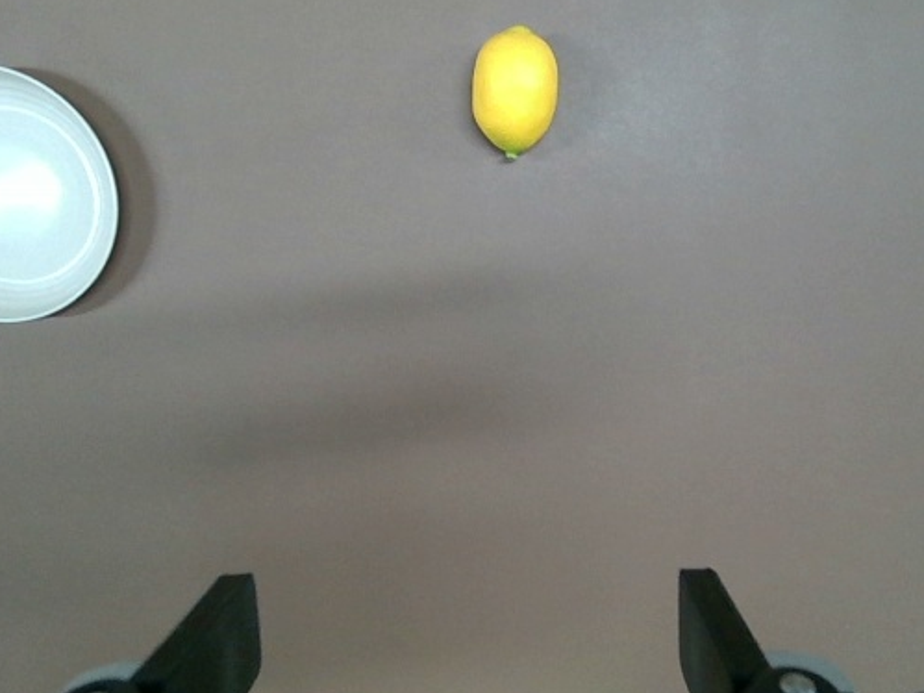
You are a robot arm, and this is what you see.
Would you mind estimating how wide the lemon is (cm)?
6.0

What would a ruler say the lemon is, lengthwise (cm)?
9.2

